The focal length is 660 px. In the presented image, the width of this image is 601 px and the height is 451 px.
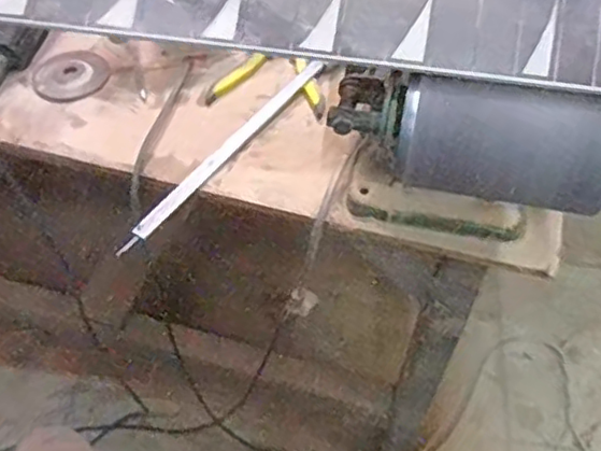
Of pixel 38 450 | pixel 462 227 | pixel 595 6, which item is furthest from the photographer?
pixel 38 450

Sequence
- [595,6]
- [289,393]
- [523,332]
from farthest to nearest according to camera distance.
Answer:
[523,332] > [289,393] > [595,6]

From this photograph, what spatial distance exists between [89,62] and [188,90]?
0.13m

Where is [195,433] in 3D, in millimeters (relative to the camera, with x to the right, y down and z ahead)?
(-189, 368, 1195)

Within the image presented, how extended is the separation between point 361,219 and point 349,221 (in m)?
0.01

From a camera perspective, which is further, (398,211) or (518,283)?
(518,283)

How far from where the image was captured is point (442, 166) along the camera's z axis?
1.175 ft

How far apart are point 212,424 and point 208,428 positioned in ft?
0.04

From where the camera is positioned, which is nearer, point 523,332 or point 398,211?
point 398,211

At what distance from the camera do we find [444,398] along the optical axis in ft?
4.22

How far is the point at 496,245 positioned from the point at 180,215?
731 mm

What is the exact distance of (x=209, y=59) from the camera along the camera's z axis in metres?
0.77

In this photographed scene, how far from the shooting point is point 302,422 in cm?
122.6

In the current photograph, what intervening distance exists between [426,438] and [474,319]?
26.3 cm

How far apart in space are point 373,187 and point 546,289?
0.90 meters

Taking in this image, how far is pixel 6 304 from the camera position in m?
1.33

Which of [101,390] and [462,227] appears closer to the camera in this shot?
[462,227]

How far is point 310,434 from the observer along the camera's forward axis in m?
1.22

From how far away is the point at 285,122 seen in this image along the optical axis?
70.7 cm

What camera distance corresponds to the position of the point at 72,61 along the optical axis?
29.94 inches

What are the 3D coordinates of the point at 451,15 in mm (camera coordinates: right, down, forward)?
(78, -110, 349)

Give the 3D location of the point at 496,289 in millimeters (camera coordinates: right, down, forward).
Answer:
(394, 126, 1395)

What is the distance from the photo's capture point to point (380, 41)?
1.154 ft
